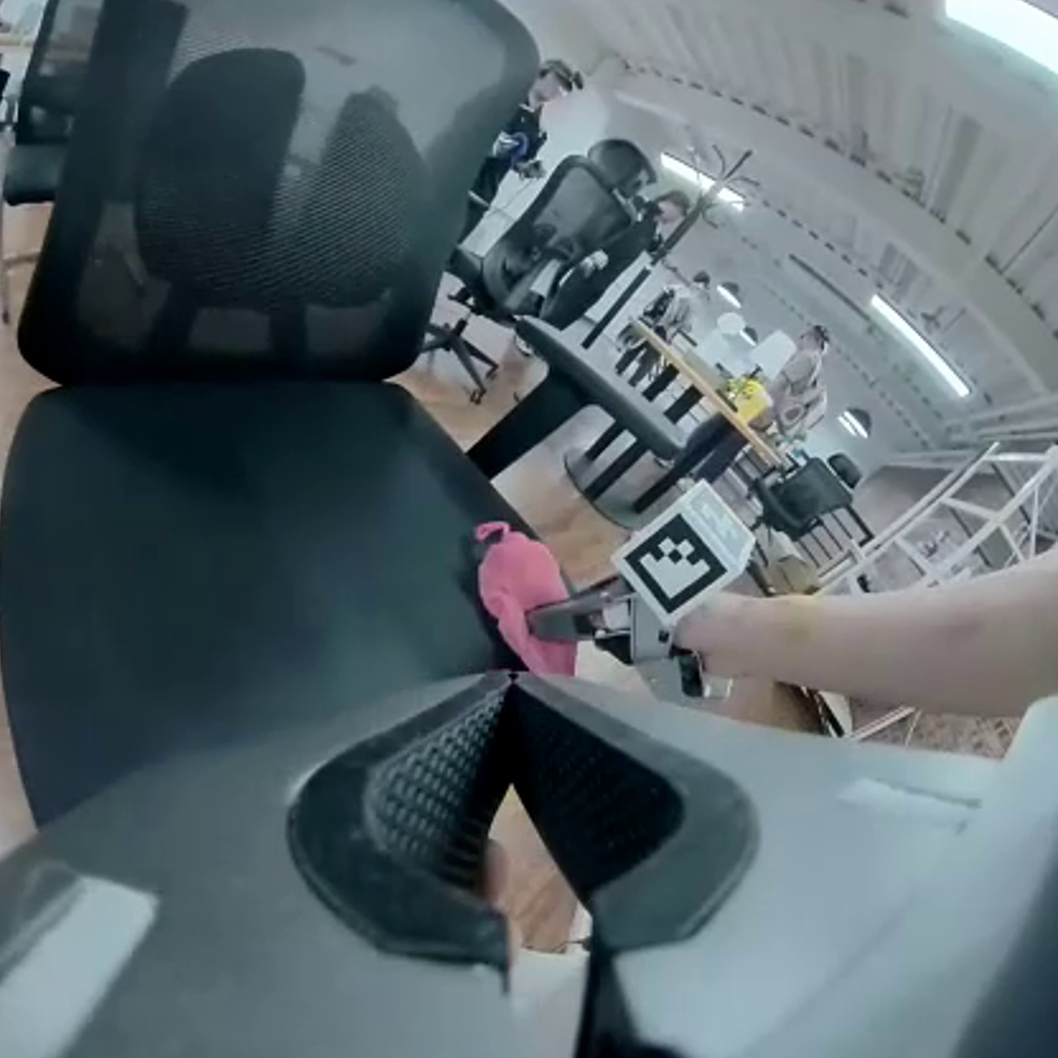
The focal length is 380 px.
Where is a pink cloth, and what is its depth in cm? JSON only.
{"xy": [517, 578], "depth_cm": 36.4}
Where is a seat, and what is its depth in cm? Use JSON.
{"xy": [576, 217], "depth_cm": 116.8}
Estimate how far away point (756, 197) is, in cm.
327.9
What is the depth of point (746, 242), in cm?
365.4
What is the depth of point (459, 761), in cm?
8.1
